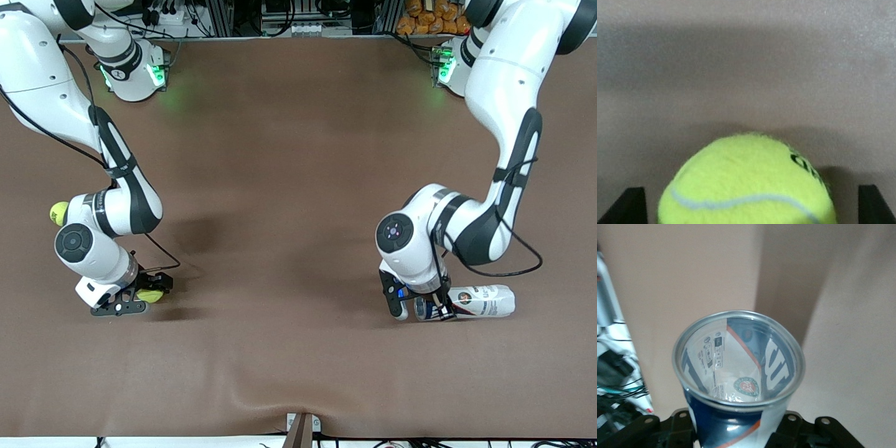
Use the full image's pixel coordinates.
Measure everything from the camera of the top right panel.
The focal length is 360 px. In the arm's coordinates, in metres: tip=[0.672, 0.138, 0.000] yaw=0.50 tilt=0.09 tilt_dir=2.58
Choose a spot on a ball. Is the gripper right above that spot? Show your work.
Ball: at (747, 210)
Where the gripper would land: (753, 193)
Gap right in the image ≈ 0.003 m
Gap up in the image ≈ 0.014 m, after correcting for the viewing angle (in raw pixels, the point is below the landing spot)
Image right, in the arm's axes = (cos(yaw), sin(yaw)) = (cos(0.50), sin(0.50)) = (0.878, 0.479)
Image up, in the arm's axes = (-sin(yaw), cos(yaw)) = (-0.479, 0.878)
Move = gap right * image right + gap up * image up = 0.003 * (0.878, 0.479) + 0.014 * (-0.479, 0.878) = (-0.004, 0.014) m
Goal = tip + move = (0.672, 0.138) + (-0.004, 0.014) = (0.668, 0.152) m
Length of the move = sqrt((-0.004)^2 + 0.014^2) = 0.015 m
Lined up (within 0.02 m)? 0.015 < 0.02, so yes
